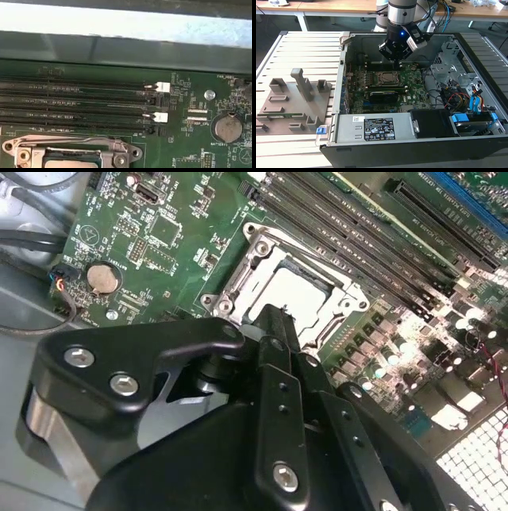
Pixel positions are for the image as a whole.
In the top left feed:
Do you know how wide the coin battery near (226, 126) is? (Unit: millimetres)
23 mm
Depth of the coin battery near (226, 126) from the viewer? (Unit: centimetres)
22.3 cm
